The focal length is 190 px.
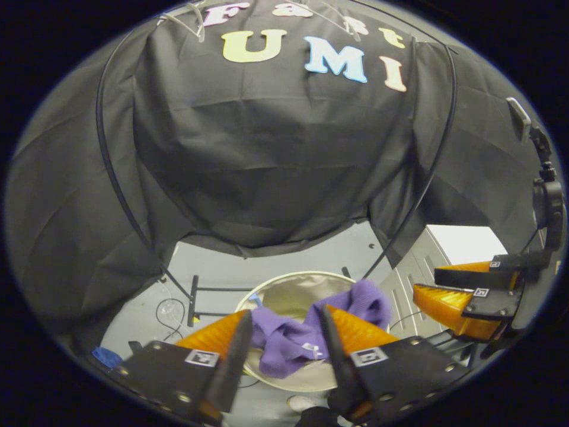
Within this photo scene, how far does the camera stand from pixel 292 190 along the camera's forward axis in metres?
0.89

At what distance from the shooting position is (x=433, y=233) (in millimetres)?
573

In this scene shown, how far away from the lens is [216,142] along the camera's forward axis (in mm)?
705

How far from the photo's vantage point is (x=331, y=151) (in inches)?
30.29

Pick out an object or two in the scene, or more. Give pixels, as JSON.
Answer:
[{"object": "purple sweater", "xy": [285, 341]}, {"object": "hamper", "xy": [280, 284]}]

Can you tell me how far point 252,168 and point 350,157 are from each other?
0.45m

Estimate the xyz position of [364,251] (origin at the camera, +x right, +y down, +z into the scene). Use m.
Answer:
(0.589, 0.313, 1.287)

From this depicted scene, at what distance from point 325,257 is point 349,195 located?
0.52 metres

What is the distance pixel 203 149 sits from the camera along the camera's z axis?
712 millimetres

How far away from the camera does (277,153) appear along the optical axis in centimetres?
74.9

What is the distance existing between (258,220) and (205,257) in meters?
0.53

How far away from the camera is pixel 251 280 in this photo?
3.579 feet

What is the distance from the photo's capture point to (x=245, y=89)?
578mm

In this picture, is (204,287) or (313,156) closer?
(313,156)

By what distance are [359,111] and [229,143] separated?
0.57 metres

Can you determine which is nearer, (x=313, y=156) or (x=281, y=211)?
(x=313, y=156)

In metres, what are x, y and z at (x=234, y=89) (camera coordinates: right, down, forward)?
(-0.192, -0.550, 0.574)

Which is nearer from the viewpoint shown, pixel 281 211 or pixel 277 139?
pixel 277 139
